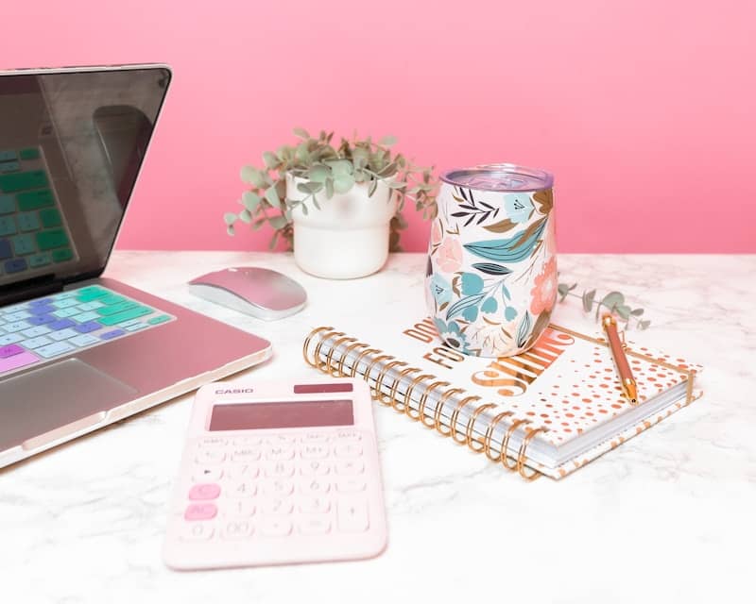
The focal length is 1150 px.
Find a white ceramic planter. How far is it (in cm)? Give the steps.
Location: (342, 231)
Endpoints: (294, 244), (395, 212)
Size in pixels = sqrt((395 - 294)^2 + (244 - 212)^2) = 106 px
True size ≈ 8.2 cm
Depth = focal length * true size / size in pixels = 1150 * 8.2 / 106 = 89.0 cm
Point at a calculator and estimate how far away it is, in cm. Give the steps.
Location: (277, 478)
Endpoints: (169, 519), (375, 440)
Size in pixels = sqrt((375 - 169)^2 + (519 - 440)^2) = 221 px
True size ≈ 11.6 cm
Depth = focal length * true size / size in pixels = 1150 * 11.6 / 221 = 60.4 cm
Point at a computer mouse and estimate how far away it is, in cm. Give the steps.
Location: (251, 292)
Endpoints: (189, 282), (306, 300)
Size in pixels = sqrt((306 - 189)^2 + (300 - 282)^2) = 118 px
True size ≈ 8.6 cm
Depth = focal length * true size / size in pixels = 1150 * 8.6 / 118 = 83.8 cm
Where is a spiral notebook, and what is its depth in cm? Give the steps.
Location: (510, 392)
Endpoints: (306, 360), (689, 403)
Size in pixels = sqrt((689 - 306)^2 + (403 - 360)^2) = 385 px
True size ≈ 23.0 cm
Depth = focal length * true size / size in pixels = 1150 * 23.0 / 385 = 68.7 cm
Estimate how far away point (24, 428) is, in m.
0.637
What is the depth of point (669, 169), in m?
1.056
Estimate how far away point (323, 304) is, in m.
0.847
